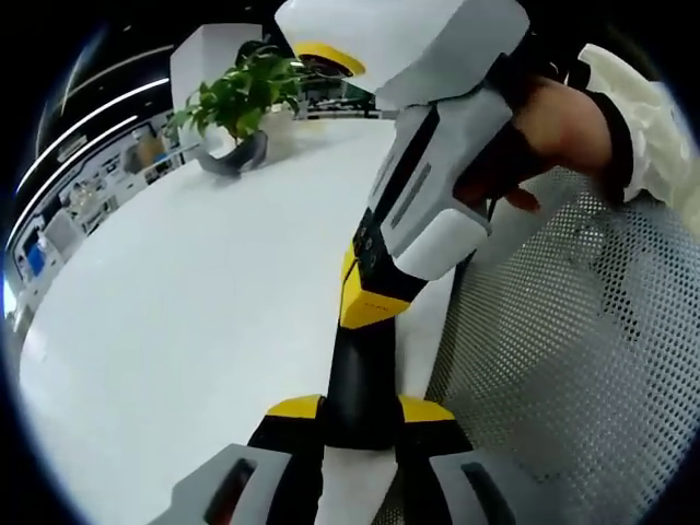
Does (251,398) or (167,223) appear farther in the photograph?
(167,223)

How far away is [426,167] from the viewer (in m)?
0.069

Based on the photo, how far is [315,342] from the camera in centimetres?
15.3

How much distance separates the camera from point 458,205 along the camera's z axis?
0.061m

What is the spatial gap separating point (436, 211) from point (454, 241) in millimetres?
12

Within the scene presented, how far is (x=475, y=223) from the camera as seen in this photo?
0.063 metres

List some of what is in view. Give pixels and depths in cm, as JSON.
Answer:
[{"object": "black remote control", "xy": [361, 383], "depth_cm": 11.1}, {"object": "wide white worktop", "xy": [186, 317], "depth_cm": 16.4}, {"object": "potted plant", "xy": [238, 104], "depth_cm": 35.5}]

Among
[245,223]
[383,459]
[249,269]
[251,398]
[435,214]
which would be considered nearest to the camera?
[435,214]

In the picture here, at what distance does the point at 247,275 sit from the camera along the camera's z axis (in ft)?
0.659

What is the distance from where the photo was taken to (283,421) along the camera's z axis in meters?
0.074

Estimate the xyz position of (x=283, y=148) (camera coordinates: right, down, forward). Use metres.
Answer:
(-0.200, -0.342, 0.503)

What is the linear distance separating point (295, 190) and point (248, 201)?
3.03 inches

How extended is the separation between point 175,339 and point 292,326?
11.2 cm

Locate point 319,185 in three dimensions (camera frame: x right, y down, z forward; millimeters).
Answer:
(-66, -152, 344)

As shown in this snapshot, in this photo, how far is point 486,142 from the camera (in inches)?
1.93

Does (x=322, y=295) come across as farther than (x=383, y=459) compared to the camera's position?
Yes

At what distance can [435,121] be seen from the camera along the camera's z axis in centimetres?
7.7

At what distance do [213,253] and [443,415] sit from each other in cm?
26.6
